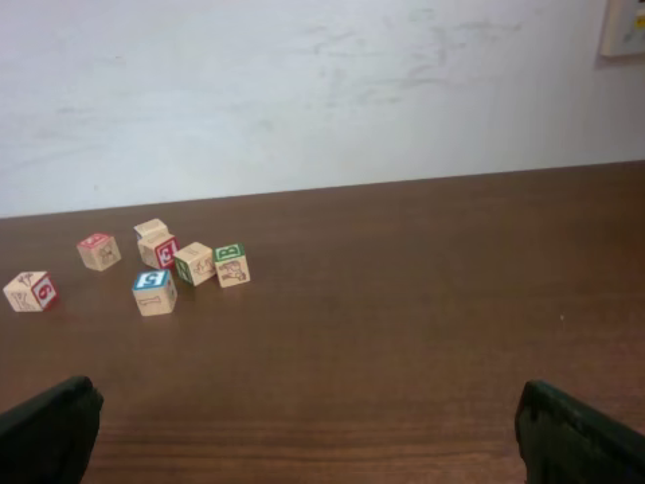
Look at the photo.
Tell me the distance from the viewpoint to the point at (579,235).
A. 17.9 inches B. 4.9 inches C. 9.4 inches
A
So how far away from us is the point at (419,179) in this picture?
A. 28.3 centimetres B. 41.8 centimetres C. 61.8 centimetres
C
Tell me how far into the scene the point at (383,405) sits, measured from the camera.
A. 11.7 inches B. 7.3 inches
A
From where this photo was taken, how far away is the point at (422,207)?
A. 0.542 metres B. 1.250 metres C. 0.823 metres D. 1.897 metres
A
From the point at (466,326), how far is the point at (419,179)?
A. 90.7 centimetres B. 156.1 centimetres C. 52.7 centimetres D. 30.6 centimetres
D
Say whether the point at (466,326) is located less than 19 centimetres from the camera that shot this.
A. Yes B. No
B
